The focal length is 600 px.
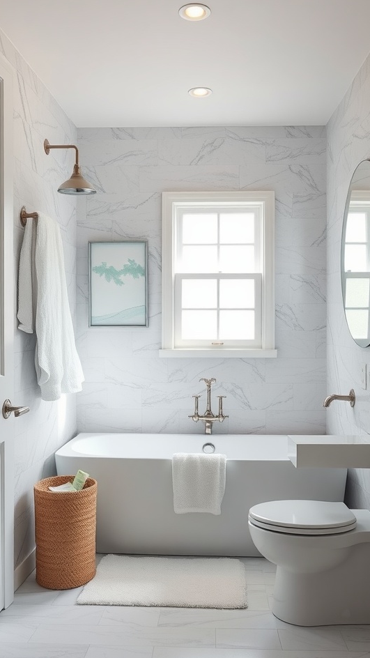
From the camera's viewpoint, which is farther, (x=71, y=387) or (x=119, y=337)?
(x=119, y=337)

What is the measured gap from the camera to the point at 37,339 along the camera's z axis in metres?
3.12

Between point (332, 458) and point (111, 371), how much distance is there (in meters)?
1.88

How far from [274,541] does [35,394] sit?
1.51 metres

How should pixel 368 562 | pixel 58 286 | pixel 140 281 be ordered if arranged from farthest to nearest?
pixel 140 281
pixel 58 286
pixel 368 562

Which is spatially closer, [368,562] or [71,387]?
[368,562]

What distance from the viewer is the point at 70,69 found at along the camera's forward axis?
10.5 ft

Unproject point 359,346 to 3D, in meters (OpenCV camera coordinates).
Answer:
(0.94, 0.10, 3.18)

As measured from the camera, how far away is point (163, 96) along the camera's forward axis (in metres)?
3.60

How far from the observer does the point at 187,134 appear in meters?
4.16

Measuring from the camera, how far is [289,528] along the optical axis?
2604 millimetres

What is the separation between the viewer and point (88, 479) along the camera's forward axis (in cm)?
332

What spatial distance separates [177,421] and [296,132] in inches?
85.4

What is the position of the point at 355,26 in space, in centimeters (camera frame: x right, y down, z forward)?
(79, -140, 275)

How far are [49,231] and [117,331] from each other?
116cm

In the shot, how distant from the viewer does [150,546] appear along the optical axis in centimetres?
341

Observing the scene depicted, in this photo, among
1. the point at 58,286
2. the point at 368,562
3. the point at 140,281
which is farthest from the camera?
the point at 140,281

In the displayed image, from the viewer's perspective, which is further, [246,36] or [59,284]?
[59,284]

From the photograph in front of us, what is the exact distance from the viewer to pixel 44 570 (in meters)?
3.01

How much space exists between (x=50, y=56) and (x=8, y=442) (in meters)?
1.95

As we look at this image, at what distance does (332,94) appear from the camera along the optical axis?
3.55m

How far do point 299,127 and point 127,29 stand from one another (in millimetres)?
1707

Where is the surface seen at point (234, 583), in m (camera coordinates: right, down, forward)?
(0.25, 1.30, 3.04)
